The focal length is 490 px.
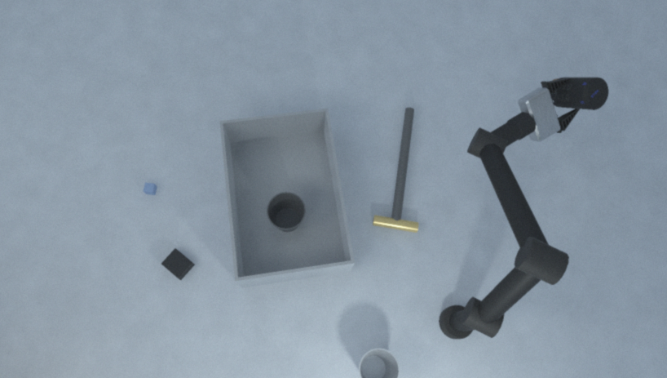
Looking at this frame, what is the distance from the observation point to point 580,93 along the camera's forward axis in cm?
102.4

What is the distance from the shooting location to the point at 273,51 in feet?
4.486

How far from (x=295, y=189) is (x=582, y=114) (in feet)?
2.678

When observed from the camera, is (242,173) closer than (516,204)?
No

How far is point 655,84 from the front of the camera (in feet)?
4.580

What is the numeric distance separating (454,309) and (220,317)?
1.780ft

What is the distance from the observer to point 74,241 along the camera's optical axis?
1.177 metres

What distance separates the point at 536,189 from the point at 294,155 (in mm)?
633

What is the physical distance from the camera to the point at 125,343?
1.111m

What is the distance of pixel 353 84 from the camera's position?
1348 mm

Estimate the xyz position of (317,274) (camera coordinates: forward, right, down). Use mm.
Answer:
(1150, -37, 200)

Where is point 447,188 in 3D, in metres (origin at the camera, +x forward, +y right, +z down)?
(1.267, 0.293, -0.002)

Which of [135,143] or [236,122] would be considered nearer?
[236,122]

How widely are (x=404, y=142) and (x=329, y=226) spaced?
29.3 centimetres

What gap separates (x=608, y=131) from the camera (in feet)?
4.403

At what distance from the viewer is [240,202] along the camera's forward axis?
122.5 cm

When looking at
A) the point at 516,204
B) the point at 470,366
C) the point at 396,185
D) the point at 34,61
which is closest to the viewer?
the point at 516,204
